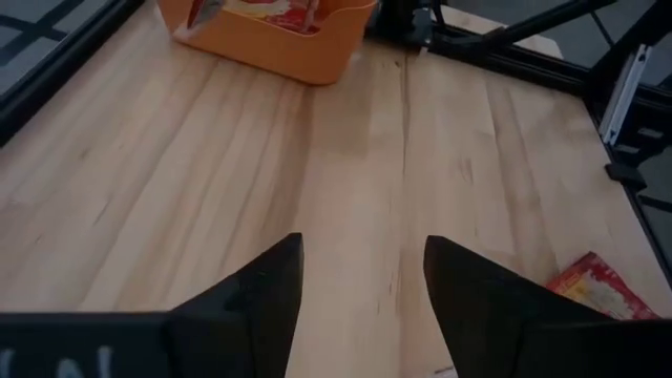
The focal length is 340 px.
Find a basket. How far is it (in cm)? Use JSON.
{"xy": [267, 42], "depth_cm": 40.1}
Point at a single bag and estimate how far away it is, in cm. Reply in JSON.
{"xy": [603, 286], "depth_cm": 35.8}
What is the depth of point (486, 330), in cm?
7.1
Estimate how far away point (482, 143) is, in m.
0.465
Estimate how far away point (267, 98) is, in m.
0.419
